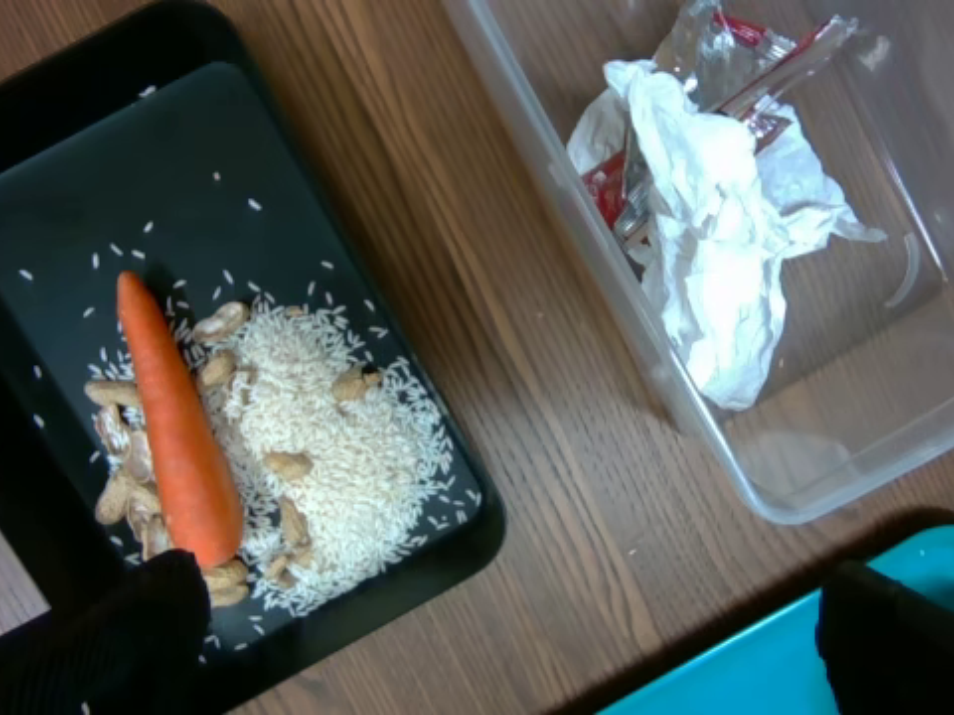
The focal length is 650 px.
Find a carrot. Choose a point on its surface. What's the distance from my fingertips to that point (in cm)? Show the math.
Where the fingertips would meet: at (510, 588), depth ≈ 9.5 cm
Carrot: at (191, 473), depth ≈ 28.1 cm
Forward = object depth - fingertip depth = 28.1 - 9.5 = 18.6 cm
Right of the fingertips ≈ -14.1 cm
Down from the fingertips ≈ 1.6 cm
Distance = √(forward² + right² + down²) = √(18.6² + (-14.1)² + 1.6²) = 23.4 cm
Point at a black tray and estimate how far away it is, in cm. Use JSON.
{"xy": [28, 179], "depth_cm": 29.1}
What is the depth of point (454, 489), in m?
0.314
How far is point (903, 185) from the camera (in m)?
0.321
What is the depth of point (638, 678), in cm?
33.0
